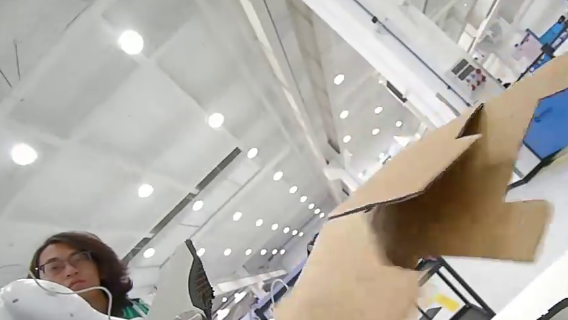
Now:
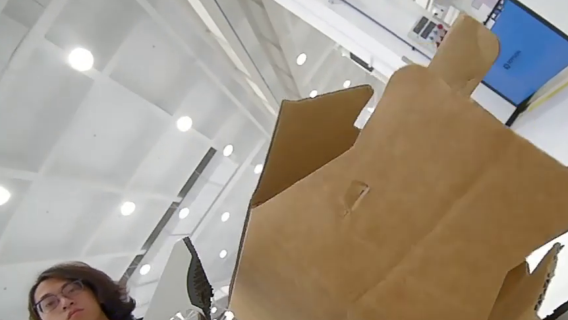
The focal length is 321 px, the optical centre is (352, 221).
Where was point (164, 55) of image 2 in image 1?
[210, 53]
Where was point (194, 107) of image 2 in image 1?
[228, 106]
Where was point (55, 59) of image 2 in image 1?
[107, 38]
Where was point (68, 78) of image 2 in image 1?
[114, 58]
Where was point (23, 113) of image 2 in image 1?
[66, 82]
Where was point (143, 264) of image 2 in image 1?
[148, 248]
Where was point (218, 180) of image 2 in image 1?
[237, 179]
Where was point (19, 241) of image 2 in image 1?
[35, 202]
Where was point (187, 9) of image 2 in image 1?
[240, 14]
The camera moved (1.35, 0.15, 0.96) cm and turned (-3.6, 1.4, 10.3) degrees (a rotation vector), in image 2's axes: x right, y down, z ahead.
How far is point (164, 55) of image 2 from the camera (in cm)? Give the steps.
Same point in image 1: (210, 53)
Lens distortion: small
Corrected for the turn = (210, 53) rotated by (3.6, -1.4, -10.3) degrees = (165, 55)
Parallax in x = 165 - 164 = 1 px, too small to triangulate
Depth: about 412.6 cm
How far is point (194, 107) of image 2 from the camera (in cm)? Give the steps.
Same point in image 1: (228, 106)
Lens distortion: small
Corrected for the turn = (228, 106) rotated by (3.6, -1.4, -10.3) degrees = (195, 107)
Parallax in x = 195 - 194 = 1 px, too small to triangulate
Depth: about 467.6 cm
